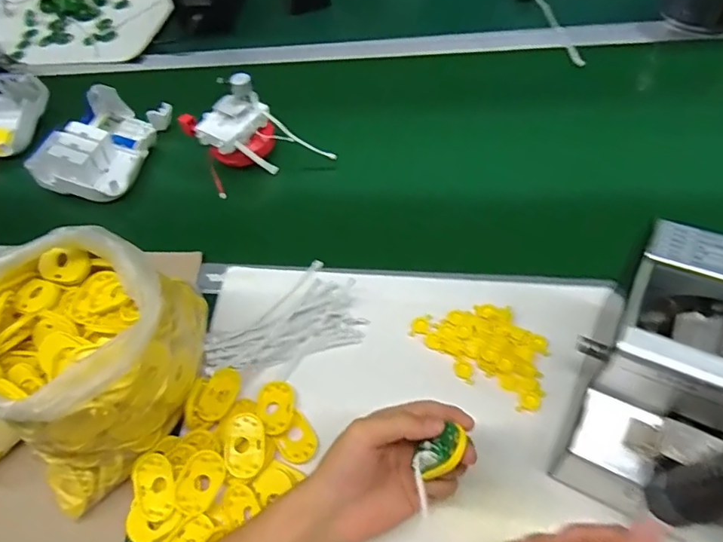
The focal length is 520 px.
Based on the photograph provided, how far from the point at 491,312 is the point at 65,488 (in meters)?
0.45

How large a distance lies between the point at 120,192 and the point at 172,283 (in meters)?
0.24

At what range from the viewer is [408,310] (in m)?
0.57

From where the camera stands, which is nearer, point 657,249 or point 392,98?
point 657,249

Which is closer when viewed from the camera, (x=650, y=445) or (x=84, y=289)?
(x=650, y=445)

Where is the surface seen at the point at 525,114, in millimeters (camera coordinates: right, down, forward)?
(258, -254, 882)

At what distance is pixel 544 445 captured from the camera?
0.49 metres

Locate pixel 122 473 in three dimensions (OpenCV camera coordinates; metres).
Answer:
(-0.221, 0.186, 0.465)

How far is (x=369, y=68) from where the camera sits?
0.82 m

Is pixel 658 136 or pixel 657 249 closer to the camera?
pixel 657 249

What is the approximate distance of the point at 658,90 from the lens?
857 millimetres

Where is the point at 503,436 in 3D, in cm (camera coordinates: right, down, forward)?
(12.1, 14.5, 49.5)

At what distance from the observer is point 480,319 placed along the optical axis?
0.56 meters

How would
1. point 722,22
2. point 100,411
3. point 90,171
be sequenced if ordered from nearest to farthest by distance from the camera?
1. point 100,411
2. point 90,171
3. point 722,22

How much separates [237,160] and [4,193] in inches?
13.54

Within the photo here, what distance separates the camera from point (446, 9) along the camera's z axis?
124.0 cm

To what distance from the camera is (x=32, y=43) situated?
0.98 m

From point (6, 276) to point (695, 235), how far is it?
57.1 cm

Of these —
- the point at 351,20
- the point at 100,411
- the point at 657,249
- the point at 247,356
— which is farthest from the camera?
the point at 351,20

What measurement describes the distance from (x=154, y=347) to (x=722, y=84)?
0.88 m

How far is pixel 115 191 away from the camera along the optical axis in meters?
0.68

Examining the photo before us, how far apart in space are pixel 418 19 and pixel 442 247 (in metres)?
0.65

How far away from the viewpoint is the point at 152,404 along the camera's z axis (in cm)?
42.2
